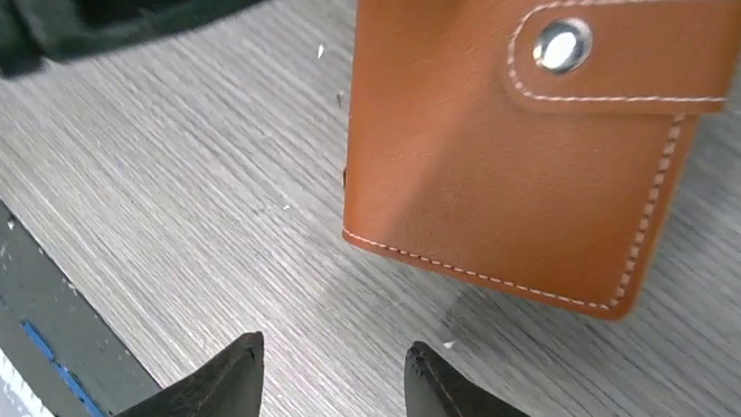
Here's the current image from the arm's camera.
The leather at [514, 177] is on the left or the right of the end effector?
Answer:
right
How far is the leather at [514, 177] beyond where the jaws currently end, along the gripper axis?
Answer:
about 0.5 cm
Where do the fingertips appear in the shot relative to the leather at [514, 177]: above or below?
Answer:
below
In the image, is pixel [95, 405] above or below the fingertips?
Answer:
below
